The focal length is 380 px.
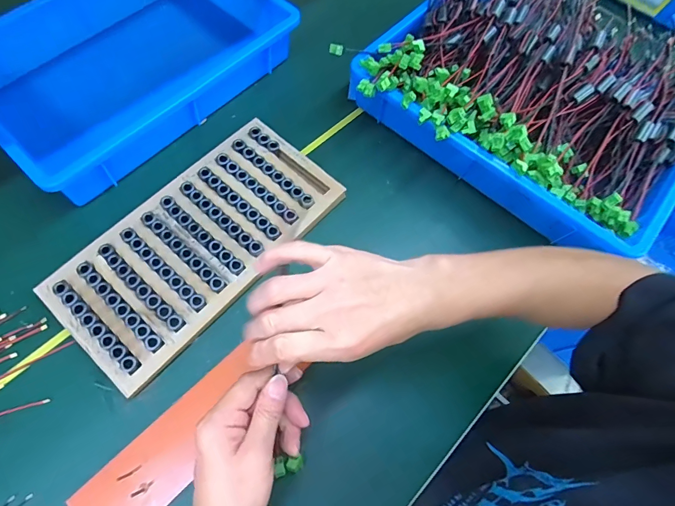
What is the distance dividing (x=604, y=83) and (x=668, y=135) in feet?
0.35

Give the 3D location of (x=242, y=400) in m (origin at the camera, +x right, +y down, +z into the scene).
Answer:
(-0.078, 0.119, 0.300)

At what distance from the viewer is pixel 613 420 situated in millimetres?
302

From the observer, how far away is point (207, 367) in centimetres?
42.4

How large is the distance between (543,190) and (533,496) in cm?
32.5

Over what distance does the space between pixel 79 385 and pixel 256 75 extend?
1.569ft

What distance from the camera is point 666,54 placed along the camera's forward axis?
515mm

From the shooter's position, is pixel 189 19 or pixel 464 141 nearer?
pixel 464 141

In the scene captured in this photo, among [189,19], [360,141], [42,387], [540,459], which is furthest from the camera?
[189,19]

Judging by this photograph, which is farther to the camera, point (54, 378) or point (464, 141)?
point (464, 141)

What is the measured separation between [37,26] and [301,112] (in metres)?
0.41

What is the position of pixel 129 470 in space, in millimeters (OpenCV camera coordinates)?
(-215, 224, 372)

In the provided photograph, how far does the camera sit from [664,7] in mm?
648

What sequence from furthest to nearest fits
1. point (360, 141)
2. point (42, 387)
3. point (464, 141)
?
point (360, 141) > point (464, 141) > point (42, 387)

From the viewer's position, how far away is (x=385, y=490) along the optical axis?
0.39m

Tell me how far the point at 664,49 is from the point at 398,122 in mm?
329

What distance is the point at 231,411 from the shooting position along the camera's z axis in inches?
11.50

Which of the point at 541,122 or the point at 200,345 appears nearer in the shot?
the point at 200,345

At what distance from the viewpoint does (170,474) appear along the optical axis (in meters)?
0.38

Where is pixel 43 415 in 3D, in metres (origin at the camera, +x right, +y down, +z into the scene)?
(-0.311, 0.172, 0.373)

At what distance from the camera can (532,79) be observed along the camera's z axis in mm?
505

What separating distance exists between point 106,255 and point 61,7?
1.344 feet

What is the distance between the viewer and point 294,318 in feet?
0.89
